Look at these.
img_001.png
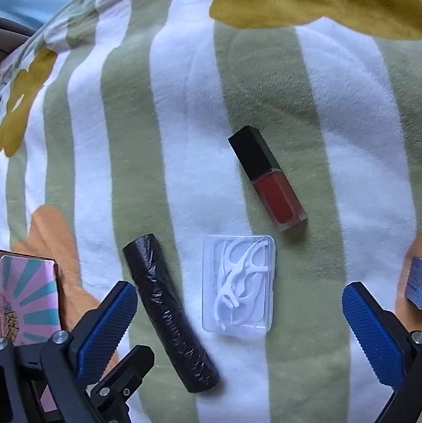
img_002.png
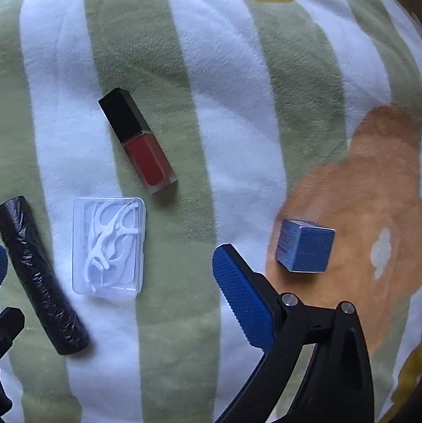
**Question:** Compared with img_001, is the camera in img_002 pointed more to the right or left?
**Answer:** right

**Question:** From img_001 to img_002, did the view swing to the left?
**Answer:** no

